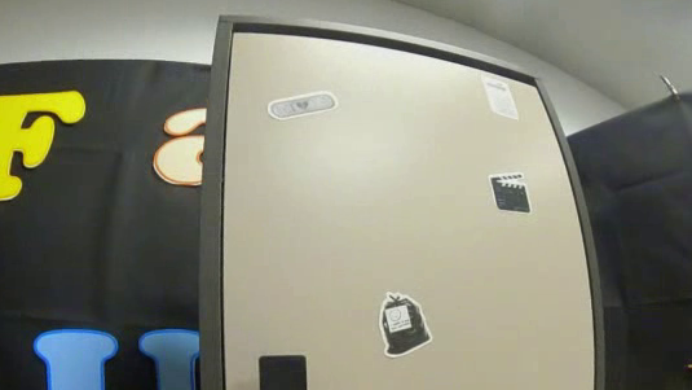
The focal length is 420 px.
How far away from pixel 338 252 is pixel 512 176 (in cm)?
21.7

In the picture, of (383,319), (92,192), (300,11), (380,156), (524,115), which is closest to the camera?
(383,319)

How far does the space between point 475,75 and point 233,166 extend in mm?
320

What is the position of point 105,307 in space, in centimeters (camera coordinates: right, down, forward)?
(-45.4, 21.9, 65.7)

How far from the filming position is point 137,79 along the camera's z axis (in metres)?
0.98

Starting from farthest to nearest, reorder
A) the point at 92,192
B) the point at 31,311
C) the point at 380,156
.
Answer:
1. the point at 92,192
2. the point at 31,311
3. the point at 380,156

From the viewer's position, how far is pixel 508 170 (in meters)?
0.42

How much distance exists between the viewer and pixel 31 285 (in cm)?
61.0

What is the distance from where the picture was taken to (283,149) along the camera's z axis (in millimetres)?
356

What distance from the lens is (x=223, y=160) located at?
336 mm

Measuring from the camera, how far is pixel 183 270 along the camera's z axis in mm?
769

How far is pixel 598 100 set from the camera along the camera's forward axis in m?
2.37

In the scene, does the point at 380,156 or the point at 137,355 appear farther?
the point at 137,355

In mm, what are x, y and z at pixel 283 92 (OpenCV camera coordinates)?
(-55, -114, 388)

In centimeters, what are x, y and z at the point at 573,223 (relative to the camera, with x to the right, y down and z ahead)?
(25.3, 1.8, 41.4)

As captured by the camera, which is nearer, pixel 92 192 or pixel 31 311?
pixel 31 311

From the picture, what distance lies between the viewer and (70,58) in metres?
0.94

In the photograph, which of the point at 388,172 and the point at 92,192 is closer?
the point at 388,172

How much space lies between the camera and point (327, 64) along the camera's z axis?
422 millimetres

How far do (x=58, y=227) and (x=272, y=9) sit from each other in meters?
1.14

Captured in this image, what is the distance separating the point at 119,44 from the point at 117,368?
1.02 m

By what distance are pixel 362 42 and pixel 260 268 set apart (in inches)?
12.64

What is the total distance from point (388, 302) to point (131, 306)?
59.0 centimetres
